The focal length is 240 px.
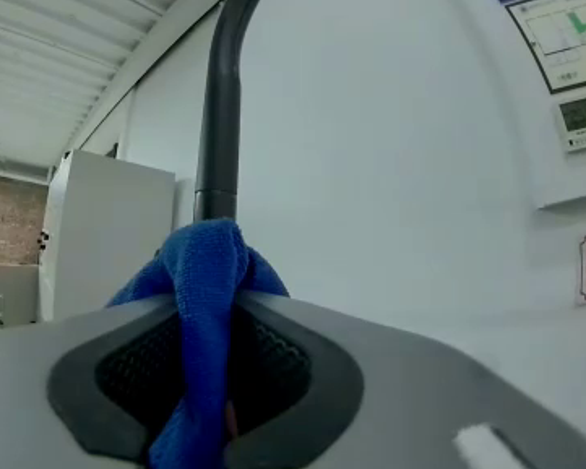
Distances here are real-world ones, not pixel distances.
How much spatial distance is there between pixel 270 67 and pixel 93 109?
2265mm

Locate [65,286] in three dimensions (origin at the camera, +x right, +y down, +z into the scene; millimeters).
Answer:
(-669, 208, 560)

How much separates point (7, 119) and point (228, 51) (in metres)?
3.691

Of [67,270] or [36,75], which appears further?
[36,75]

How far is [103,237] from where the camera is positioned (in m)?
0.650

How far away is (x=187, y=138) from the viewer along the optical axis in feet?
2.943

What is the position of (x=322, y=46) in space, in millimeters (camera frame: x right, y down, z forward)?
(114, -511, 574)

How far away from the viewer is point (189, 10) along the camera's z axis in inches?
32.87

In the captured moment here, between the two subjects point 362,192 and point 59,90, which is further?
point 59,90

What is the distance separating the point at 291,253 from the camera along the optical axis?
25.14 inches

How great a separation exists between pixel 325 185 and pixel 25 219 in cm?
596.9

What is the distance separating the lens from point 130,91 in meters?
1.321

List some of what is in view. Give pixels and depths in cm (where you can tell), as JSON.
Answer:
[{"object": "cloth", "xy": [193, 395]}, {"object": "pole", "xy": [221, 116], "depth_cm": 12.6}]

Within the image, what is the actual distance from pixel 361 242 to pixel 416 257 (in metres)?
0.115

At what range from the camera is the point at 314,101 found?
600 mm

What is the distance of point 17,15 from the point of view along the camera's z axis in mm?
457

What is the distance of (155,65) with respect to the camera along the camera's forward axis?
115.8cm

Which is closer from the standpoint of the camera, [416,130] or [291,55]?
[416,130]
